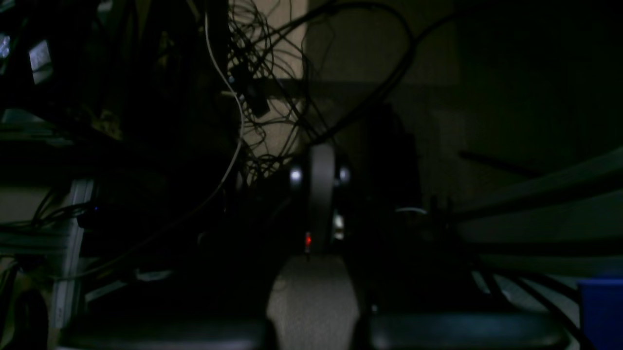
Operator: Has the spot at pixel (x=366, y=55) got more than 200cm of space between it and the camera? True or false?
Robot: False
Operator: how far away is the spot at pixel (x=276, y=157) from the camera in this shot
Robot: It's roughly 76.0cm from the lens.
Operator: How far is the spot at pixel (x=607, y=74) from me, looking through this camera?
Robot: The spot at pixel (x=607, y=74) sits about 75.5cm away.
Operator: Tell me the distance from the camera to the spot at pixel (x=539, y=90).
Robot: I'd estimate 76.1cm.
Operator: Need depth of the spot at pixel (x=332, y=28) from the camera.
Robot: Looks like 85.6cm.
